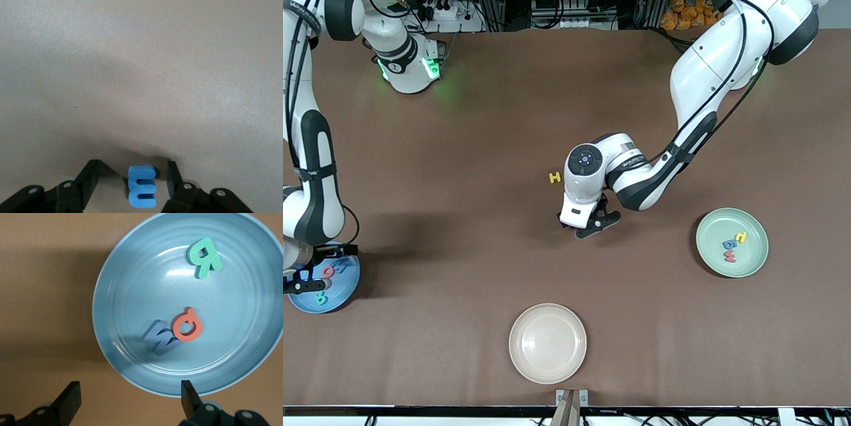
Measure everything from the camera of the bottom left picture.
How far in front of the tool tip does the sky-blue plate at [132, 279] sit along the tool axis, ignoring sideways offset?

About 2.1 cm.

